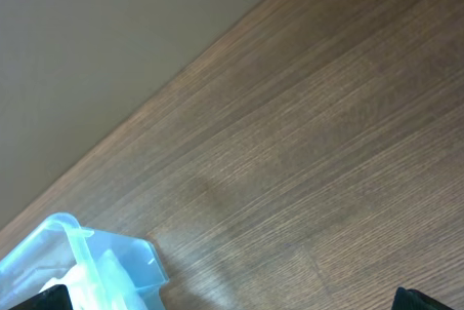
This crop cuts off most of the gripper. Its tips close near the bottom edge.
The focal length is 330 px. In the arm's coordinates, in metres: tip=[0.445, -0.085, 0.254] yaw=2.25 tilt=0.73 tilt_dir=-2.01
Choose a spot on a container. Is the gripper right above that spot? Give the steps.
Container: at (104, 263)
Going straight down, the gripper lands at: (337, 267)
Error right in the image ≈ -0.199 m
Error up in the image ≈ 0.003 m
Image right, in the arm's axes = (cos(yaw), sin(yaw)) = (cos(2.25), sin(2.25)) = (-0.628, 0.778)
Image up, in the arm's axes = (-sin(yaw), cos(yaw)) = (-0.778, -0.628)
Move = error right × image right + error up × image up = -0.199 × (-0.628, 0.778) + 0.003 × (-0.778, -0.628) = (0.123, -0.157) m
Goal = tip + move = (0.445, -0.085) + (0.123, -0.157) = (0.568, -0.242) m
Distance to move = √(0.123² + (-0.157)²) = 0.199 m
Lined up (within 0.02 m)? 0.199 ≥ 0.02, so no
